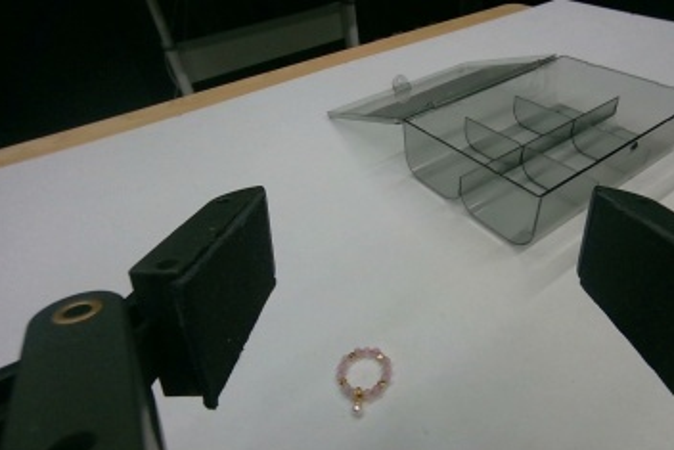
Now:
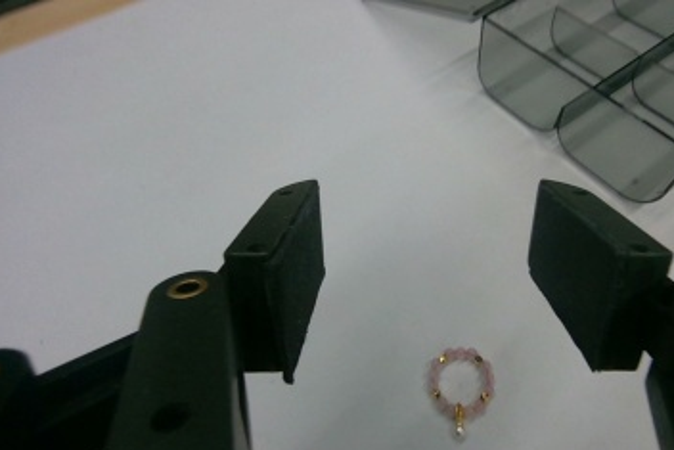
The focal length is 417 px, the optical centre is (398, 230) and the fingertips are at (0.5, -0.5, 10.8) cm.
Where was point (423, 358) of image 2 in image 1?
[337, 356]
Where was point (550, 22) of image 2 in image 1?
[463, 128]
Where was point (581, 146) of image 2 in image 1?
[481, 209]
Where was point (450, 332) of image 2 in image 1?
[361, 338]
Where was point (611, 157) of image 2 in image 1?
[505, 217]
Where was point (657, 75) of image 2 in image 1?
[544, 163]
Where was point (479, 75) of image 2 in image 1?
[408, 164]
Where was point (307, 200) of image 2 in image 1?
[245, 209]
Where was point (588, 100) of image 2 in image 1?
[484, 175]
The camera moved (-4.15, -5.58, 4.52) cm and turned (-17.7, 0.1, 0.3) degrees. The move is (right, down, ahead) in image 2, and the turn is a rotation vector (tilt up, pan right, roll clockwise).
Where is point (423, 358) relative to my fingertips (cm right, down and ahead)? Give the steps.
Match in image 1: (337, 356)
Lens distortion: small
Corrected for the turn = (337, 356) rotated by (17.7, -0.1, -0.3) degrees = (339, 224)
Shift in y = 224 − 358 = -134 px
Pixels from centre = 224 − 230 = -6 px
Depth = (focal length × move down − pixels from centre × move ahead) ÷ shift = (417 × (-5.58) − (-6) × 4.52) ÷ (-134) = (-2326.86 − (-27.12)) ÷ (-134) = -2299.74 ÷ (-134) = 17.2 cm
Right of the camera = (x − centre x) × depth ÷ focal length = (423 − 398) × 17.2 ÷ 417 = 1.0 cm
Down from the camera = (y − centre y) × depth ÷ focal length = (358 − 230) × 17.2 ÷ 417 = 5.3 cm
From the fingertips = (right, down, depth) − fingertips = (1.0, 5.3, 17.2) − (0.5, -0.5, 10.8) = (0.5, 5.8, 6.4) cm
If I closed now, would that point be between the fingertips? no
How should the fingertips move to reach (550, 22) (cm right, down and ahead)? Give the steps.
Match in image 1: (463, 128)
Lens distortion: small
Corrected for the turn = (463, 128) rotated by (17.7, -0.1, -0.3) degrees = (470, -25)
Shift in x = 470 − 550 = -80 px
Pixels from centre = 470 − 398 = 72 px
Depth = (focal length × move right − pixels from centre × move ahead) ÷ shift = (417 × (-4.15) − 72 × 4.52) ÷ (-80) = (-1730.55 − 325.44) ÷ (-80) = -2055.99 ÷ (-80) = 25.7 cm
Right of the camera ≈ 9.5 cm
Down from the camera ≈ -12.9 cm
From the fingertips = (right, down, depth) − fingertips = (9.5, -12.9, 25.7) − (0.5, -0.5, 10.8) = (9.0, -12.4, 14.9) cm
If I closed now, would that point be between the fingertips? no
